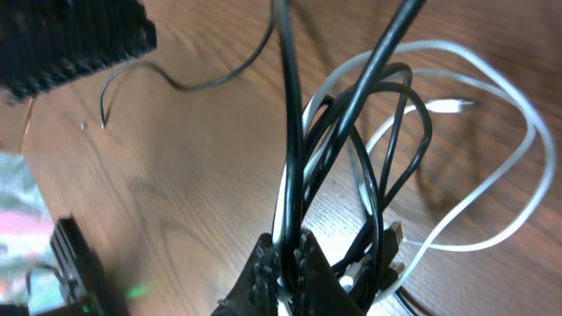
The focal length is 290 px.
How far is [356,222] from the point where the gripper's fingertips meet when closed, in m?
0.16

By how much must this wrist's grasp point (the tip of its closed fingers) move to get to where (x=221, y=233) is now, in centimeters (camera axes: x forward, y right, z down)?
(22.5, -6.3, 5.1)

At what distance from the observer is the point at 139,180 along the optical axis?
1.377ft

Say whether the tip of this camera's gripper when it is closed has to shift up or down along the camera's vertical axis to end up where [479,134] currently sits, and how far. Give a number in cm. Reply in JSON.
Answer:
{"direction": "up", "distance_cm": 5.0}

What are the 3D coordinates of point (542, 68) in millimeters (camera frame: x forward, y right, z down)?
(179, 167, -56)

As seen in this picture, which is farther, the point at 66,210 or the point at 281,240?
the point at 66,210

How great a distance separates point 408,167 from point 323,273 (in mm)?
171

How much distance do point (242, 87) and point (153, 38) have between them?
16.0 cm

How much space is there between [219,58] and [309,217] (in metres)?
0.22

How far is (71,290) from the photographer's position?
44.6 centimetres

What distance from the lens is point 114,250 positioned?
1.453 ft

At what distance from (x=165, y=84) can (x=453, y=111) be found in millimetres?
353

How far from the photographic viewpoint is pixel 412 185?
216mm

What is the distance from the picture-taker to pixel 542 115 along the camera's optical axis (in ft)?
0.58

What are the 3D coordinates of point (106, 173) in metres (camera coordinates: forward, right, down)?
(0.474, -0.288, 0.028)

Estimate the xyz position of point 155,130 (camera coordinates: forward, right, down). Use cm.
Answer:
(40.5, -17.4, -3.7)

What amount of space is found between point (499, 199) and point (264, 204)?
0.628ft

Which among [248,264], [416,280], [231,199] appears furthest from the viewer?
[231,199]

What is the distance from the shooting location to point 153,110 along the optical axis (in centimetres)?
41.2

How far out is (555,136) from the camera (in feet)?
0.57

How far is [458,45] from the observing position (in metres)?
0.20

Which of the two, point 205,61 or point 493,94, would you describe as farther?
point 205,61

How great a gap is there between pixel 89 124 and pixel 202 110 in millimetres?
310

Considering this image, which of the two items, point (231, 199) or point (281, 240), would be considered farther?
point (231, 199)

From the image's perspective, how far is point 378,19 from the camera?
23.9 centimetres

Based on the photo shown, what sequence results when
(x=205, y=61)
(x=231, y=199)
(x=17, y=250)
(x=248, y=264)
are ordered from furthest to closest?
(x=17, y=250)
(x=205, y=61)
(x=231, y=199)
(x=248, y=264)

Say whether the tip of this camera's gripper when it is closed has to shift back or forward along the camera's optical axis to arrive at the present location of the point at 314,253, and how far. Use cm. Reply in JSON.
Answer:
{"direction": "back", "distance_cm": 1.7}
